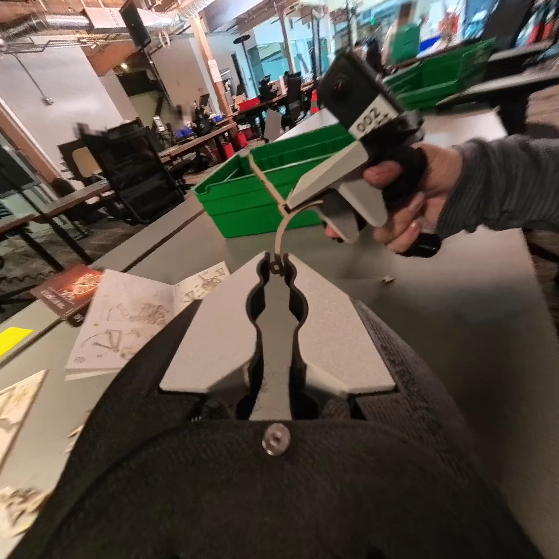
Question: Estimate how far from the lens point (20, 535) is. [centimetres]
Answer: about 16.4cm

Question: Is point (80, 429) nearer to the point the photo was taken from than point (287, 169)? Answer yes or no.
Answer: yes

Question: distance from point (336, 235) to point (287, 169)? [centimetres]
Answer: about 16.5cm

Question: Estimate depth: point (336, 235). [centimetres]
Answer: about 20.6cm

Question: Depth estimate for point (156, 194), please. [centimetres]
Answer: about 201.3cm

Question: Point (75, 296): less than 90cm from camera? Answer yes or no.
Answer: yes

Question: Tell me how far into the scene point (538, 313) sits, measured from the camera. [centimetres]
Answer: about 17.8cm

